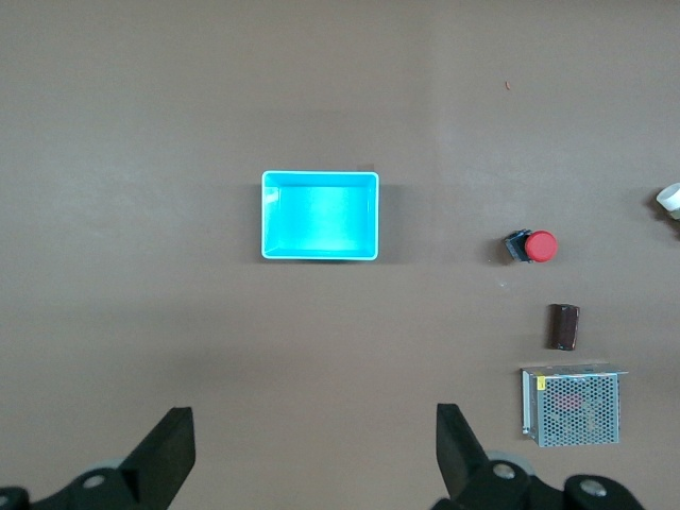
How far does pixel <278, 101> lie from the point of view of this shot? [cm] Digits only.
56.8
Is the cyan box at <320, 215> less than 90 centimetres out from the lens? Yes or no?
Yes.
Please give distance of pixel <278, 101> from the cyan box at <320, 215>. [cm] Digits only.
16.7
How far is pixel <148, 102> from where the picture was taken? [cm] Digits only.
56.9
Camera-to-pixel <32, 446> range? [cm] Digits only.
61.0
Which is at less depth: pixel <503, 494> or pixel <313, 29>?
pixel <503, 494>
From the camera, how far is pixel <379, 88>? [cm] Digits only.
56.5
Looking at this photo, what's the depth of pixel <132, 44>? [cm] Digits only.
56.3
